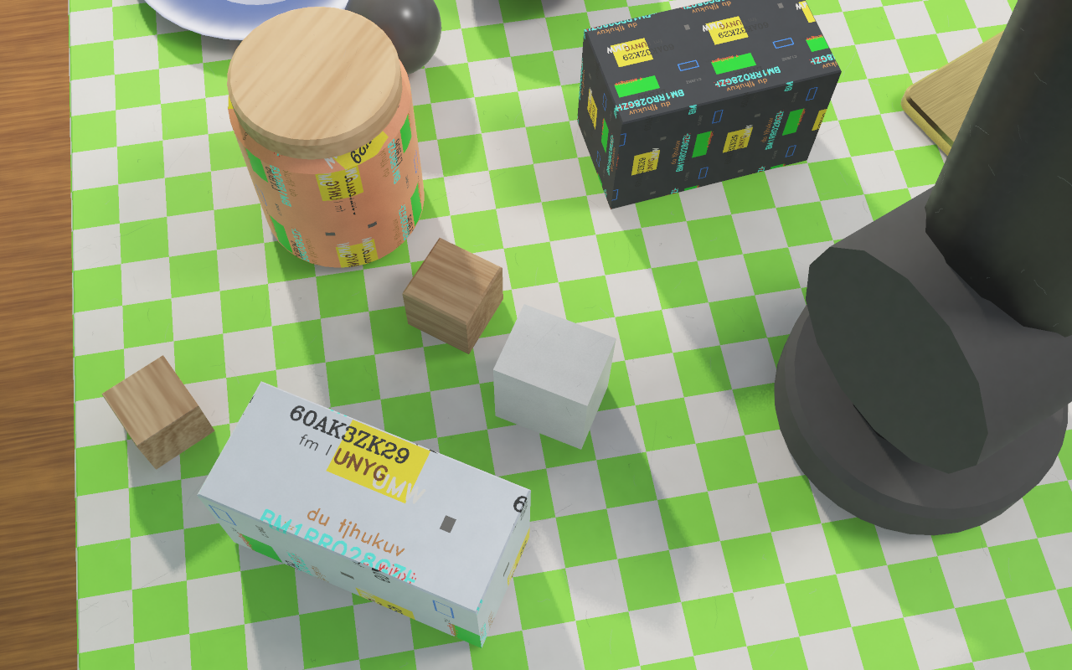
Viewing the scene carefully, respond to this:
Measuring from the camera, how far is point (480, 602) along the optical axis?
493mm

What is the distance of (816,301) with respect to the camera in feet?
1.701

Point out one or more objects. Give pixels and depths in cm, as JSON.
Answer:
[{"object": "jar", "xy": [327, 135], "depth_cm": 54.2}]

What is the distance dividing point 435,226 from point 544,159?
0.076 metres

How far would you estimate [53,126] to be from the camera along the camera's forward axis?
4.787 feet

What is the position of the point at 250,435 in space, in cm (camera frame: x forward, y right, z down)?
(52.3, -12.6, 4.5)

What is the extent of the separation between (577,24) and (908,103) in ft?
0.661

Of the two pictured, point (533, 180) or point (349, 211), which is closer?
point (349, 211)

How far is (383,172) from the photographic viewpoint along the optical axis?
22.77 inches

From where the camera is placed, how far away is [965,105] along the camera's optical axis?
68.4 centimetres

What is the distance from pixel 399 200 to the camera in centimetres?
61.1

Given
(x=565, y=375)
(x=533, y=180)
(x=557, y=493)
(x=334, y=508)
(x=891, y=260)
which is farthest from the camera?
(x=533, y=180)

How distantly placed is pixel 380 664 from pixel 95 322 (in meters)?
0.240

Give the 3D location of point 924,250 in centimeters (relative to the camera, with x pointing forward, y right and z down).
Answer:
(45.5, 14.9, -3.2)

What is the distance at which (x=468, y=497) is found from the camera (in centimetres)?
51.2

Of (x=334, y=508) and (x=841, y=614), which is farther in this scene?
(x=841, y=614)

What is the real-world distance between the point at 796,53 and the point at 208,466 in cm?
36.7

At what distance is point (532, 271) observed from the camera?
2.121 feet
